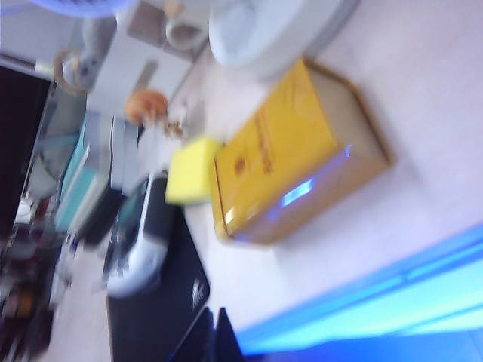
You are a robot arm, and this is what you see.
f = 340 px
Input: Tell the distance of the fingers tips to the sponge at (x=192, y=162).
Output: Roughly 322 mm
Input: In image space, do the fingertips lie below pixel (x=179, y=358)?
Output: No
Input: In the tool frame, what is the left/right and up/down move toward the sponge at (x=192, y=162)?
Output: Left 61 mm, down 113 mm
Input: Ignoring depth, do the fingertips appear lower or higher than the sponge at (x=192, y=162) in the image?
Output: Lower
